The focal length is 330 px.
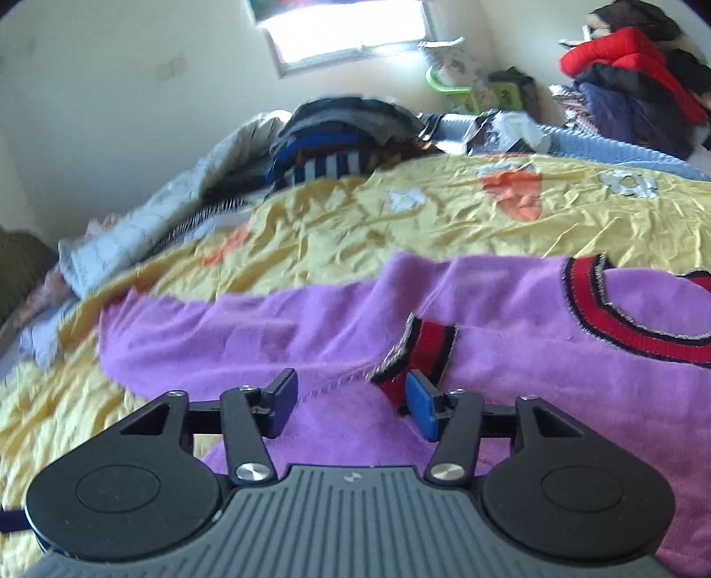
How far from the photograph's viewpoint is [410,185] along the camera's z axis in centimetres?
45.4

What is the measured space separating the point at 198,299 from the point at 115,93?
1.885 metres

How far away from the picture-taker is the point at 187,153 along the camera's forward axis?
1.615 m

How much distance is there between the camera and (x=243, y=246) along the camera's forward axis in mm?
410

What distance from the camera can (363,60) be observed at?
1686 millimetres

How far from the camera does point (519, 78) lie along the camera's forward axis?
1693mm

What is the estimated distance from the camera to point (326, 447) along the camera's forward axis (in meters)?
0.164

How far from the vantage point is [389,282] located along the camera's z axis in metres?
0.245

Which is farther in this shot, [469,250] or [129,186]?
[129,186]

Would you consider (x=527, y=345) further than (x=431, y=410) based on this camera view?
Yes

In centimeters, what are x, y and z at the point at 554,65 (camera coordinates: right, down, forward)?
(136.5, -155.1, 148.2)

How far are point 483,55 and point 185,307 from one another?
8.782ft

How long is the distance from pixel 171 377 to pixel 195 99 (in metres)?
1.868

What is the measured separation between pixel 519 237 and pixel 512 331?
0.128 m

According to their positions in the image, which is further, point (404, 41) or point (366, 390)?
point (404, 41)

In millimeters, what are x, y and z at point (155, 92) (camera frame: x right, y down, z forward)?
(-1106, -1156, 1363)

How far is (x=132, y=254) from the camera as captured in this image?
2.238ft

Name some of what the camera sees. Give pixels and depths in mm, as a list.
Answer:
- red cuff (417, 356): 192 mm
